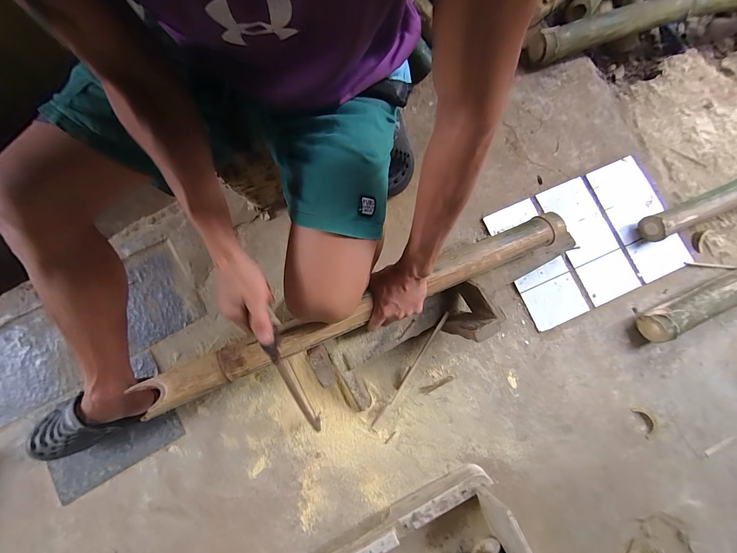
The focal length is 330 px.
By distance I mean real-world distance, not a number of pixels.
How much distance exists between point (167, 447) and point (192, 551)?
0.21 m

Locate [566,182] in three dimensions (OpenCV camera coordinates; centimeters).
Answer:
(50.7, -24.1, 83.5)

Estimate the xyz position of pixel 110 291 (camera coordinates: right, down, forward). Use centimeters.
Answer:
(-43.9, 2.6, 55.4)

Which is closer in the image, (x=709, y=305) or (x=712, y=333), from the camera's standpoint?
(x=709, y=305)

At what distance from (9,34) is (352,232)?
162.4cm

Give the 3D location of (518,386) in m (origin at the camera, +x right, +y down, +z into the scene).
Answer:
(0.336, 0.246, 0.730)

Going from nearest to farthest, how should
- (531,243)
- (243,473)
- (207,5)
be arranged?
(207,5) < (531,243) < (243,473)

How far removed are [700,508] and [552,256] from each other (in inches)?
22.95

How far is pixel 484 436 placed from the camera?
2.310 ft

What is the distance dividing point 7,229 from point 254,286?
13.80 inches

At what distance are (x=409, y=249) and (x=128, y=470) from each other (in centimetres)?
79.1

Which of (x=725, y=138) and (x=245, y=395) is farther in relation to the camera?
(x=725, y=138)

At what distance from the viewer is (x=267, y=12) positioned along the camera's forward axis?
0.24 m

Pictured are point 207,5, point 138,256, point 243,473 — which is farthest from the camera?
point 138,256

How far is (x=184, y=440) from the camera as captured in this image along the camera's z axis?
0.73 metres

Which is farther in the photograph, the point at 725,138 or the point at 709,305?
the point at 725,138

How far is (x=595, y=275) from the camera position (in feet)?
2.56

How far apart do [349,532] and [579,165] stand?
3.355 ft

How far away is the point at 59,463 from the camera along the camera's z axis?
2.388 feet

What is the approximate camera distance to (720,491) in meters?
0.66

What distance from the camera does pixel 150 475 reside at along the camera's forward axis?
2.369 feet

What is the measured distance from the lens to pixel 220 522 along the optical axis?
689 mm

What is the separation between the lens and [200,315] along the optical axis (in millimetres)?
778
